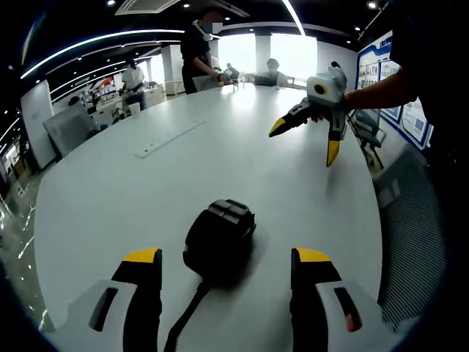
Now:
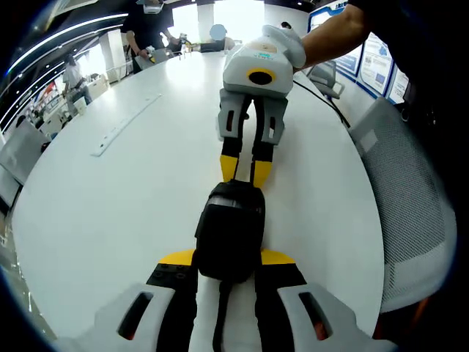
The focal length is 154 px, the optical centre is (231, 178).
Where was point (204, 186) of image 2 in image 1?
hidden
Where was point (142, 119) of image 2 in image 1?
[188, 137]
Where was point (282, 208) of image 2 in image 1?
[283, 241]
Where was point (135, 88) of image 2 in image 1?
[189, 107]
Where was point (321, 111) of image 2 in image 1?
[352, 158]
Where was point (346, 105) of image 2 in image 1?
[387, 155]
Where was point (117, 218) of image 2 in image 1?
[142, 210]
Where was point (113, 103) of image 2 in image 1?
[166, 115]
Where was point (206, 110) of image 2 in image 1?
[244, 142]
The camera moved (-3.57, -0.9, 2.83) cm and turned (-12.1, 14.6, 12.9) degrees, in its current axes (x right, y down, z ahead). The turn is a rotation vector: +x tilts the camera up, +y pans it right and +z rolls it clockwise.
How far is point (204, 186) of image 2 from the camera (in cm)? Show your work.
Match in image 1: hidden, so can't triangulate
Depth by eye: about 22.0 cm
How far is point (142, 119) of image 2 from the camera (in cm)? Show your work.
Match in image 1: (188, 137)
Lens distortion: too large to triangulate
Depth by eye: about 34.5 cm
